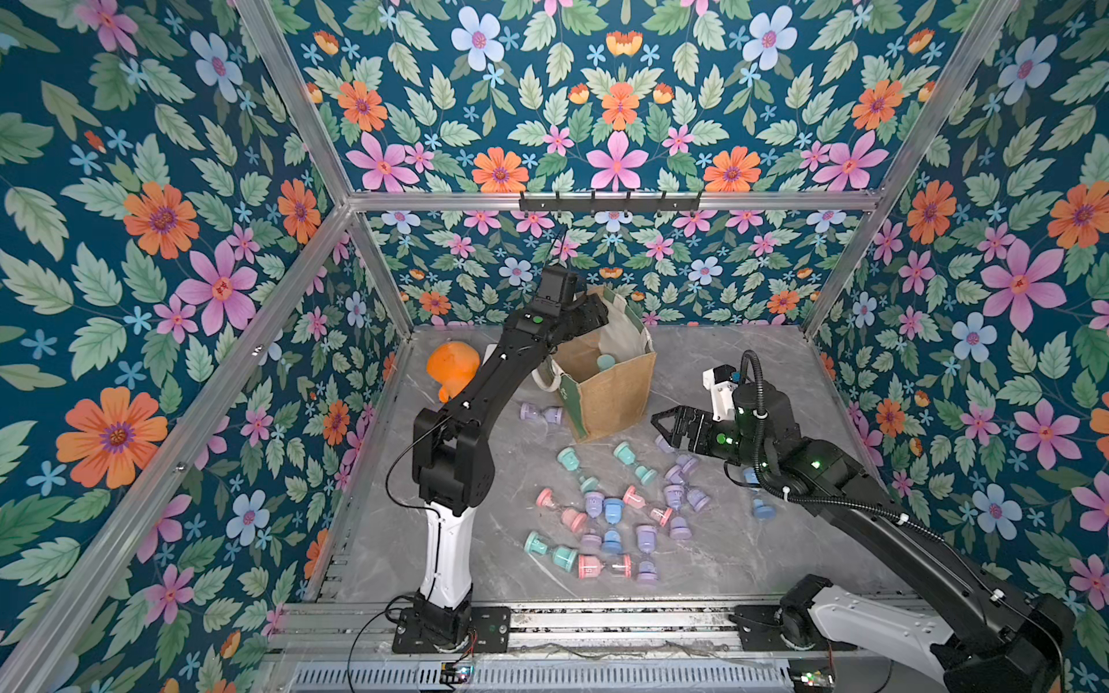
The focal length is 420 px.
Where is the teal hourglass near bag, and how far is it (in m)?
(588, 484), 0.891 m
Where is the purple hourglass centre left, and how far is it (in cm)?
(593, 500), 87.0 cm
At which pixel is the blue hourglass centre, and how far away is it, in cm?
(613, 507), 87.7 cm
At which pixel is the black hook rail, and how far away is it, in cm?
(629, 205), 93.4 cm
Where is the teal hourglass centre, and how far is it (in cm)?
(622, 450), 95.2 cm
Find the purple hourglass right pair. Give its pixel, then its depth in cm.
(699, 500), 87.2 cm
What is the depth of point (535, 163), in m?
0.897
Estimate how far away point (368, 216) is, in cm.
98.8
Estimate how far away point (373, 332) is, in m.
1.109
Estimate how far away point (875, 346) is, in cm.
100.5
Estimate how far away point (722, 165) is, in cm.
90.7
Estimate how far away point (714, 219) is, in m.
1.008
